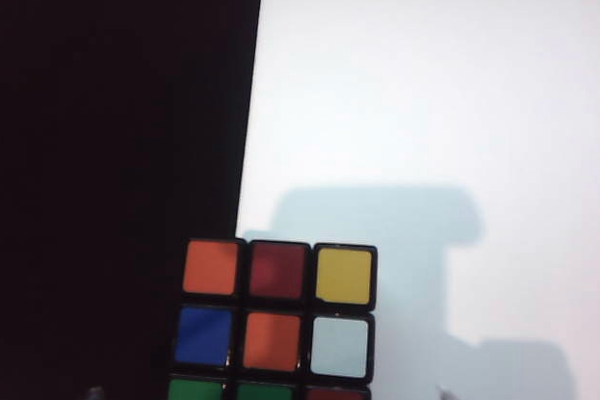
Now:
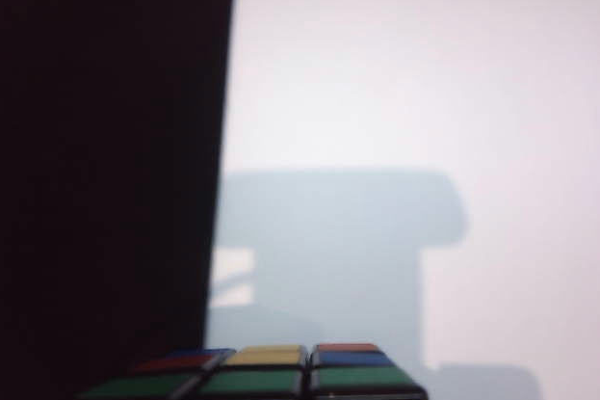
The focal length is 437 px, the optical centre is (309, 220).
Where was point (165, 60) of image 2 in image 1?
[208, 27]
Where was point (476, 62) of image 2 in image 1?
[443, 21]
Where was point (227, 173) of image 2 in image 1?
[254, 110]
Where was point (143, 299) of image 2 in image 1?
[195, 200]
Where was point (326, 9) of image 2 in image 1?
out of view
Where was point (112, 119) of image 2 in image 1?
[170, 72]
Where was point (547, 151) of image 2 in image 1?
[497, 87]
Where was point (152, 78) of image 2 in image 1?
[199, 41]
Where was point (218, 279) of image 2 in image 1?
[248, 185]
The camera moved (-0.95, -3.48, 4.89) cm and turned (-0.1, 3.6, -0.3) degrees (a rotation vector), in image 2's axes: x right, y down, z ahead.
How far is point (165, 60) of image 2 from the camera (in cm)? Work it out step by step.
Match in image 1: (208, 27)
Lens distortion: small
Corrected for the turn = (208, 27) rotated by (0.1, -3.6, 0.3) degrees = (180, 22)
Parallax in y = 22 - 60 = -38 px
Pixels from centre = 22 - 220 = -198 px
Depth = (focal length * move down - pixels from centre * move ahead) / parallax = (437 * (-3.48) - (-198) * 4.89) / (-38) = (-1520.76 - (-968.22)) / (-38) = -552.54 / (-38) = 14.5 cm
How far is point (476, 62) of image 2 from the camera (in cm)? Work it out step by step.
Match in image 1: (443, 21)
Lens distortion: small
Corrected for the turn = (443, 21) rotated by (0.1, -3.6, 0.3) degrees = (415, 24)
Parallax in x = 415 - 476 = -61 px
Pixels from centre = 415 - 309 = 106 px
Depth = (focal length * move right - pixels from centre * move ahead) / parallax = (437 * (-0.95) - 106 * 4.89) / (-61) = (-415.15 - 518.34) / (-61) = -933.49 / (-61) = 15.3 cm
